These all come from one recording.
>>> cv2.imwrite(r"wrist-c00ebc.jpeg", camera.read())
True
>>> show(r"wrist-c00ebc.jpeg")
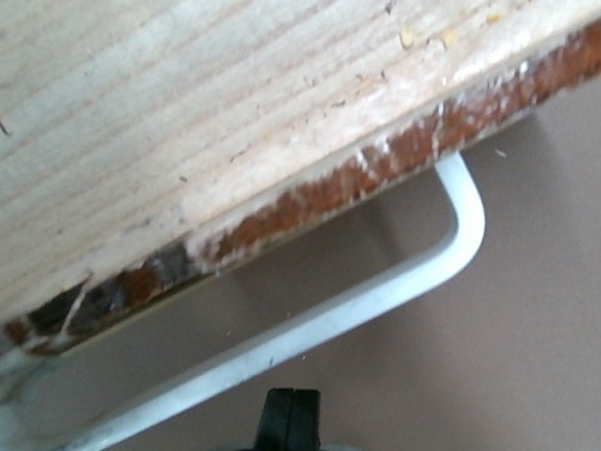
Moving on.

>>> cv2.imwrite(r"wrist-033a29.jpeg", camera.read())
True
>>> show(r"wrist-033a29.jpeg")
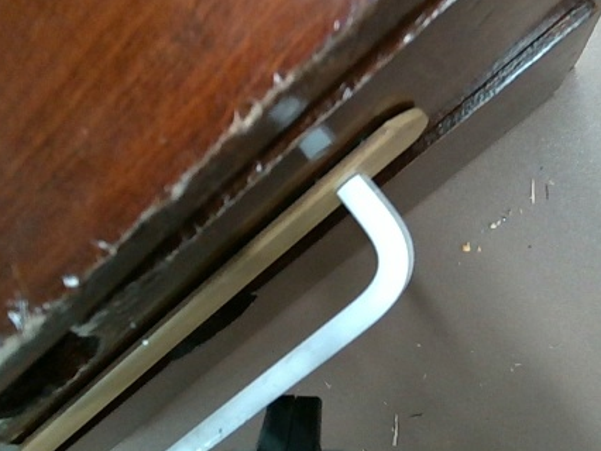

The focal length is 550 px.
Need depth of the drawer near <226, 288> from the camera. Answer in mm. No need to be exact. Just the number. 141
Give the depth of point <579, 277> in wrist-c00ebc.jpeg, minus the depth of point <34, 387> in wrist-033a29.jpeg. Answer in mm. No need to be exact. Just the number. 152
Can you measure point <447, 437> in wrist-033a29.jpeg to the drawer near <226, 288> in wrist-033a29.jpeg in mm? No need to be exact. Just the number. 189
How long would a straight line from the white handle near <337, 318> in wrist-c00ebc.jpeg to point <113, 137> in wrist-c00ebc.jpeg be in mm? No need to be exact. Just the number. 95
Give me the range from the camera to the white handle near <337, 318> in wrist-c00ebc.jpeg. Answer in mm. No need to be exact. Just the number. 152
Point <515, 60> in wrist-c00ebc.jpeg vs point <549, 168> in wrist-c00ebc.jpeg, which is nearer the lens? point <515, 60> in wrist-c00ebc.jpeg
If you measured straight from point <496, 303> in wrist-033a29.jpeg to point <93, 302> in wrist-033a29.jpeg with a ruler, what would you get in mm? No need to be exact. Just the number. 215
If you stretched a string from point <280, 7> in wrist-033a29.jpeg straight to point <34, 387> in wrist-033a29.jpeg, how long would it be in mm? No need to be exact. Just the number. 96
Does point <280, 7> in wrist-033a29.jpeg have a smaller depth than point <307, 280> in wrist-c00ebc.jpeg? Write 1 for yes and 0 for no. 1
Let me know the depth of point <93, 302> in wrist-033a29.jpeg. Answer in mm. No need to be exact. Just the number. 102
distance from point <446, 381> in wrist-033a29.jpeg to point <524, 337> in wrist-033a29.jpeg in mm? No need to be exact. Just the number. 45
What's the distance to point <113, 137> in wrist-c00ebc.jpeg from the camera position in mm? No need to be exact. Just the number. 182
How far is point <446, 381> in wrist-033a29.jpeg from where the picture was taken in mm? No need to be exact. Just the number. 276
